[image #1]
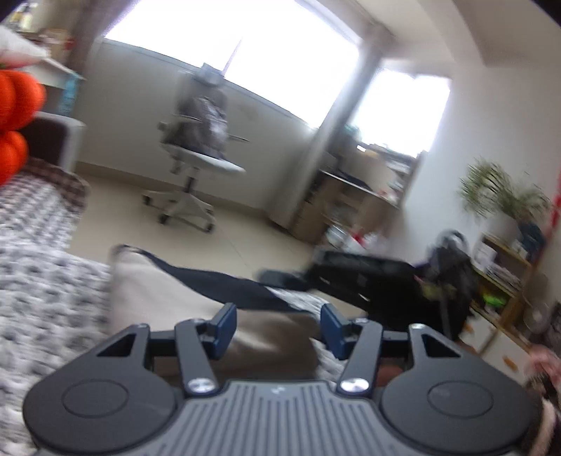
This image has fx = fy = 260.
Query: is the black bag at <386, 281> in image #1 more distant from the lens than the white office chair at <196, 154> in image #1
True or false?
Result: False.
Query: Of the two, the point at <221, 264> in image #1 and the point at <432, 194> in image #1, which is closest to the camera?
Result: The point at <221, 264> in image #1.
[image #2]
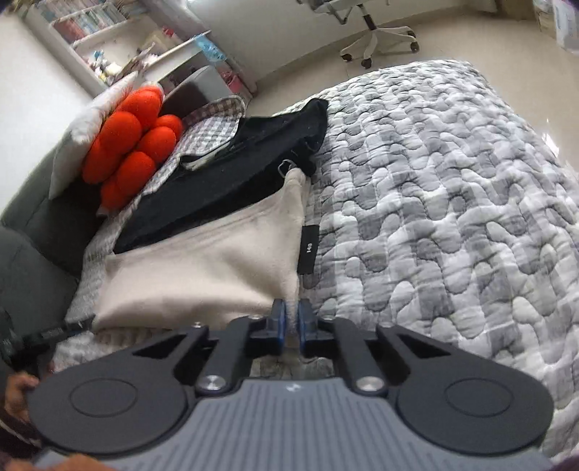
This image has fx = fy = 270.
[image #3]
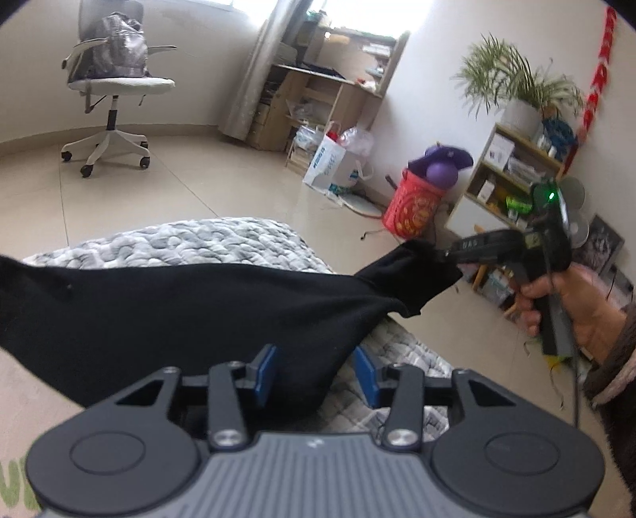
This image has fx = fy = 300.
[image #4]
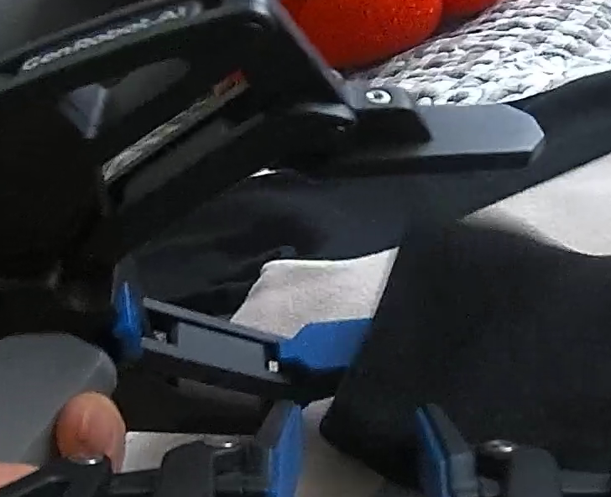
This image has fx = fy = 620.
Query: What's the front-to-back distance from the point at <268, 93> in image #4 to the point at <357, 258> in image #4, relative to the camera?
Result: 0.13m.
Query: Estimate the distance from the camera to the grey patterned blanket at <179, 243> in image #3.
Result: 0.23m.
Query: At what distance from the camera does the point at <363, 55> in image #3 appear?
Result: 1.63m.
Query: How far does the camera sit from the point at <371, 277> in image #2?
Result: 0.15m.
